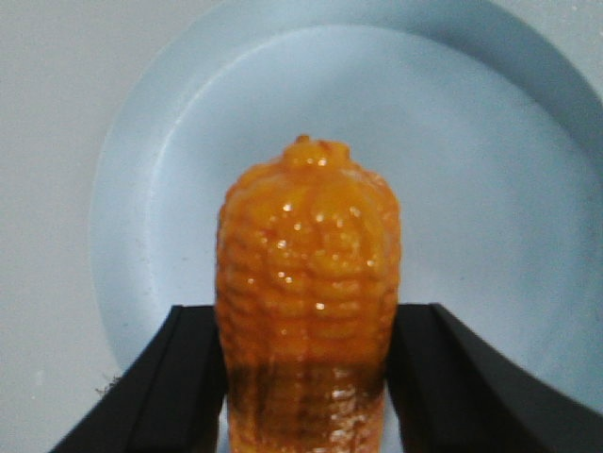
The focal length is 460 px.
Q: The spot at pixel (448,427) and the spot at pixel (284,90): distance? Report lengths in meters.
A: 0.12m
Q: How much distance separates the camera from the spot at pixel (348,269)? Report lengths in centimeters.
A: 9cm
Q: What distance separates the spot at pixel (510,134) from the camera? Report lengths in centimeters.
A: 14cm
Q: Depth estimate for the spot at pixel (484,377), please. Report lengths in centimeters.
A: 8cm
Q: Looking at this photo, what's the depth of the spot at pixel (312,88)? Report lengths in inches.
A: 6in
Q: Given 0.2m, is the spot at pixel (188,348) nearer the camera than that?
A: Yes
